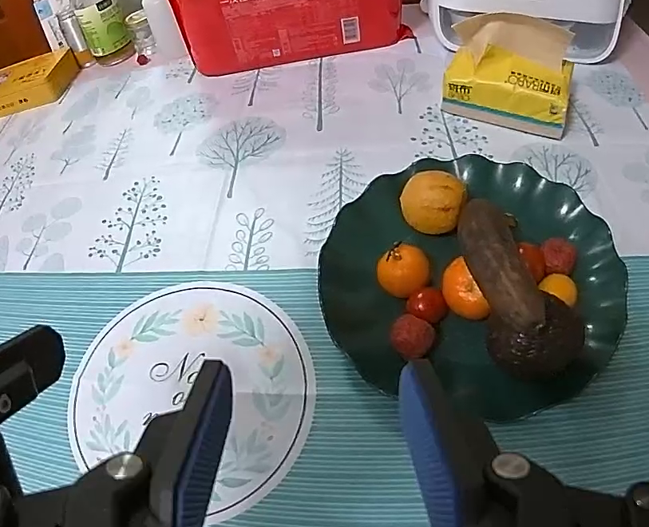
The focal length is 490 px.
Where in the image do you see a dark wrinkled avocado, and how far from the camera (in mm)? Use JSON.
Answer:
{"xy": [540, 343], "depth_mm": 273}

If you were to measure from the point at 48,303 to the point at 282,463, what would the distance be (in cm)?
27.3

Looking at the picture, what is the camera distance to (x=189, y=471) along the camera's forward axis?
0.081 meters

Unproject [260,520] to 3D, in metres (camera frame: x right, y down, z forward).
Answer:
(-0.040, 0.165, 0.282)

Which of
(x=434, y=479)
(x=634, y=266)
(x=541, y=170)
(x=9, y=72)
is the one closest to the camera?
(x=434, y=479)

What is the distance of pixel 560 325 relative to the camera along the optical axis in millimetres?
277

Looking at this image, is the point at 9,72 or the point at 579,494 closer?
the point at 579,494

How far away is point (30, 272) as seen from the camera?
1.436 ft

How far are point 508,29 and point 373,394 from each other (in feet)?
1.190

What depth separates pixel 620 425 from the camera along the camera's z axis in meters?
0.279

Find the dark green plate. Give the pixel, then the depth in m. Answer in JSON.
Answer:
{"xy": [607, 247], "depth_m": 0.336}

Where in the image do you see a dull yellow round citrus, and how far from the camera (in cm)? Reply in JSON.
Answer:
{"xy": [433, 200], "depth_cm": 36.0}

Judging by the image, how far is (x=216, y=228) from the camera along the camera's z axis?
437mm

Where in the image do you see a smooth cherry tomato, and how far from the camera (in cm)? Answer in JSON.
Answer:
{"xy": [428, 303], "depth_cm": 33.1}

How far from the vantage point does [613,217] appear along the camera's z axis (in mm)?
382

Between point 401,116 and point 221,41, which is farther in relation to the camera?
point 221,41

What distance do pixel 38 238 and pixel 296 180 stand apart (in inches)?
11.35

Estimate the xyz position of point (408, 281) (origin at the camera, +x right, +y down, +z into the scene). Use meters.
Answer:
(0.059, 0.013, 0.341)

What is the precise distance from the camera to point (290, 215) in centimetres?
43.5

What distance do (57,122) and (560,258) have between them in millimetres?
655

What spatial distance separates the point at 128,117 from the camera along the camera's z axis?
0.578 meters
